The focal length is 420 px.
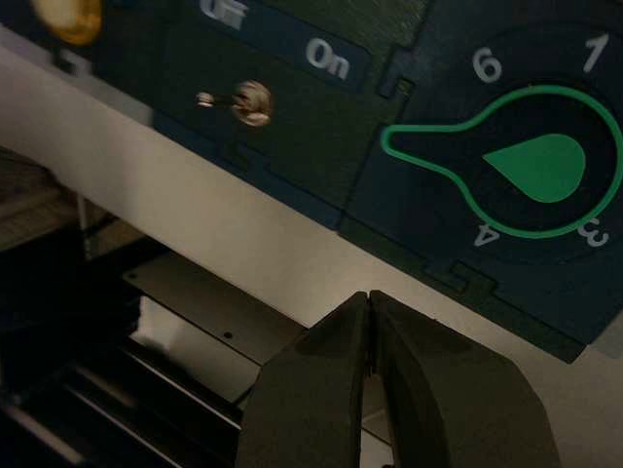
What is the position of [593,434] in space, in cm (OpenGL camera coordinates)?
(16.8, -12.0, -23.2)

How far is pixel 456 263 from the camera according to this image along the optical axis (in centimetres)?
14.9

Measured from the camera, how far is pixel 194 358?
505 millimetres

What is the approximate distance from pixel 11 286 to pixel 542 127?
395 mm

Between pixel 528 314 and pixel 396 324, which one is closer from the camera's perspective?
pixel 396 324

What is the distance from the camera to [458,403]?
0.227 feet

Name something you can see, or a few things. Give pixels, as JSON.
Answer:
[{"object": "green dial", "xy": [538, 166]}]

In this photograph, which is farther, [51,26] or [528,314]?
[51,26]

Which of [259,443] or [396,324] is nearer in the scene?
[259,443]

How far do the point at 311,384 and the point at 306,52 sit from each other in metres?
0.118

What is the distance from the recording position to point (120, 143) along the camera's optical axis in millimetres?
329

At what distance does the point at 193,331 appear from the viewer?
1.615ft

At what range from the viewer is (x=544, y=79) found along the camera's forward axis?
11.8cm

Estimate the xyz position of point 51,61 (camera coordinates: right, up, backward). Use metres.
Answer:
(-0.124, 0.082, -0.206)

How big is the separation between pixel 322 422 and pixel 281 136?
118 millimetres

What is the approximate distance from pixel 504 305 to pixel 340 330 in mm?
76

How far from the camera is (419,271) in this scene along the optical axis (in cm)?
15.5

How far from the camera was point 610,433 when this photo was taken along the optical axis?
0.227 metres
